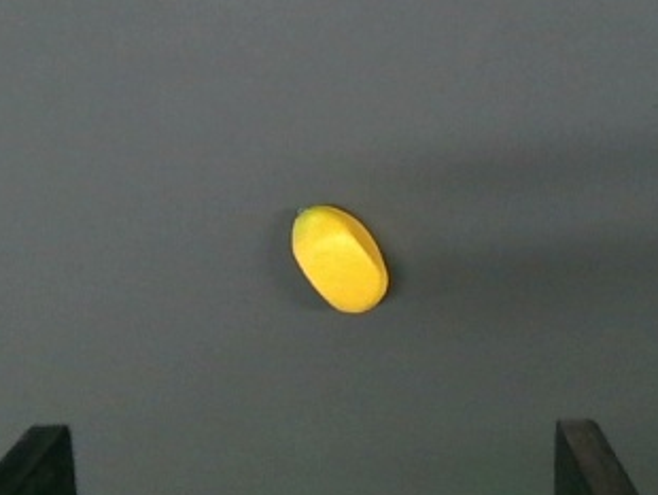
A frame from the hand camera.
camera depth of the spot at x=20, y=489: 134 millimetres.
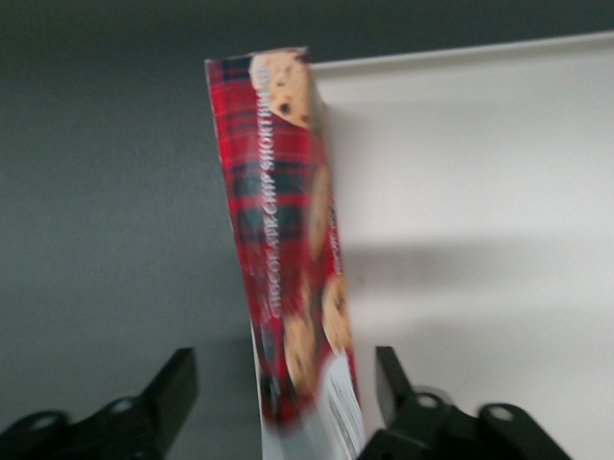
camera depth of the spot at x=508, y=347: 237 millimetres.
